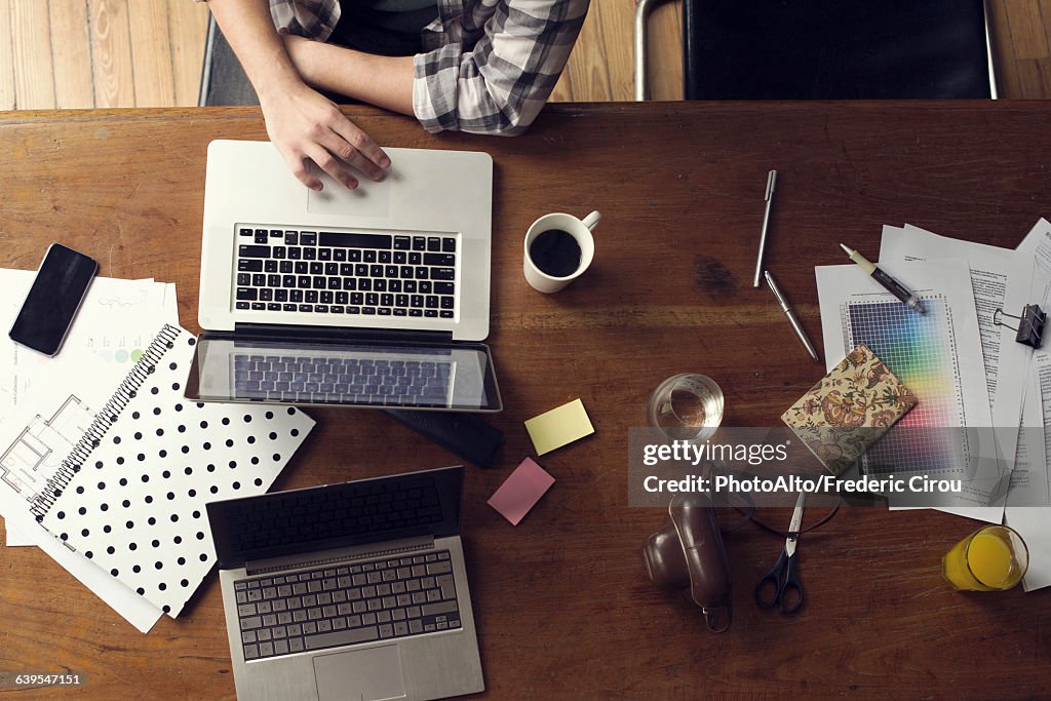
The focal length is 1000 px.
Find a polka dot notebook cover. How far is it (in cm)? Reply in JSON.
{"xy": [164, 474], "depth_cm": 125.4}
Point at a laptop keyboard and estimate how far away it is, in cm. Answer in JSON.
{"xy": [347, 606], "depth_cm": 124.5}
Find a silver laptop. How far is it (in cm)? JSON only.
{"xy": [347, 282], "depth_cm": 127.7}
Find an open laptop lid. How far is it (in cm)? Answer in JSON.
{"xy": [343, 370], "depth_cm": 122.0}
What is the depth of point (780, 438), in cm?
132.3
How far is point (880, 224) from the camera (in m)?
1.377
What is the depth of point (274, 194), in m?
1.293
